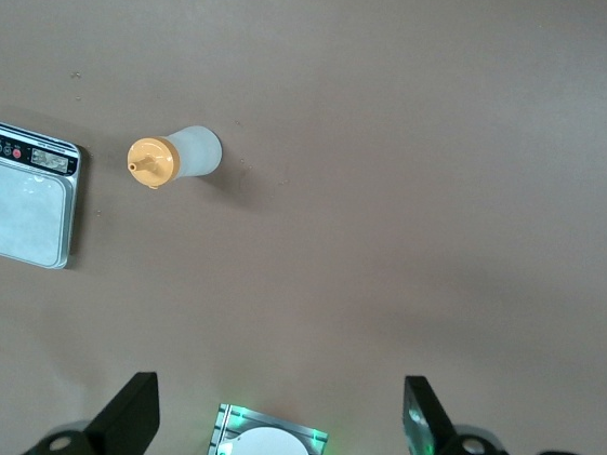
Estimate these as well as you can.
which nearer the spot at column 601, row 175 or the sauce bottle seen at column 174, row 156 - The sauce bottle seen at column 174, row 156
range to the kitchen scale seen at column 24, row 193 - 24 inches
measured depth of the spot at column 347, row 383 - 27 inches
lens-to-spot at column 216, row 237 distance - 25 inches
